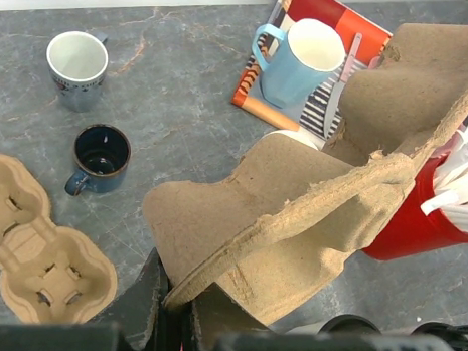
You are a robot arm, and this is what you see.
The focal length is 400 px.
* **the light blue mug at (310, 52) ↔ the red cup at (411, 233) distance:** 27.3 cm
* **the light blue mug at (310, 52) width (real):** 11.5 cm
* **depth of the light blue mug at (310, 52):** 54.1 cm
